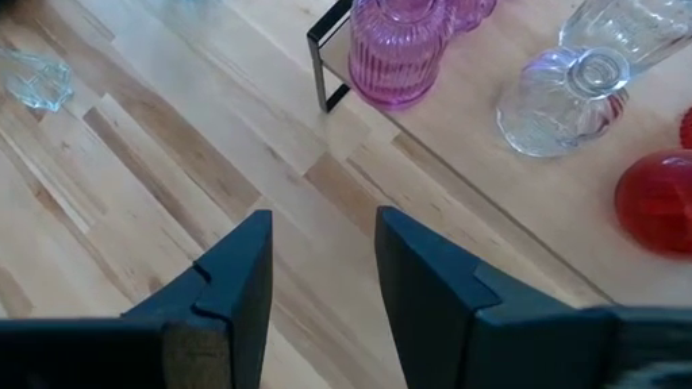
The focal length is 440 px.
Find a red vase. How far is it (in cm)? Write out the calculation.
Position in the image: (660, 200)
Endpoints: (660, 151), (660, 254)
Span in pixels = 254 − 151 = 103 px
Physical span ≈ 6.2 cm
Distance from the camera = focal length × physical span / span in pixels = 440 × 6.2 / 103 = 26.5 cm
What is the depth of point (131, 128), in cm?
52.1
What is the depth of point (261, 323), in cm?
8.4
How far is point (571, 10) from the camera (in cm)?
32.2
